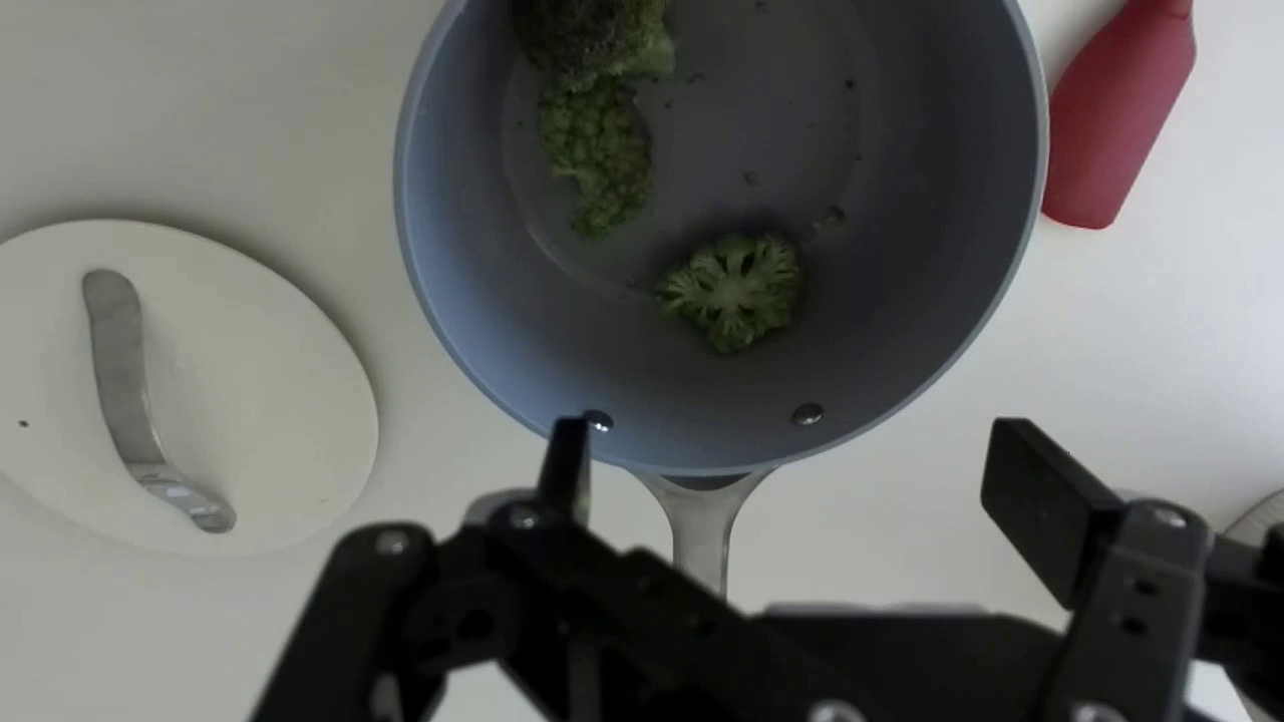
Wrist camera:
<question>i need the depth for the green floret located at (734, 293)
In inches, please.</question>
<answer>13.0</answer>
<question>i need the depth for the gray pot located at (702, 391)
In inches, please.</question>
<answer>12.6</answer>
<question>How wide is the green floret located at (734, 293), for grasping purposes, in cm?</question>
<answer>6.0</answer>
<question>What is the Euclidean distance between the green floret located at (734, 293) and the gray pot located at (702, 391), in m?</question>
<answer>0.047</answer>
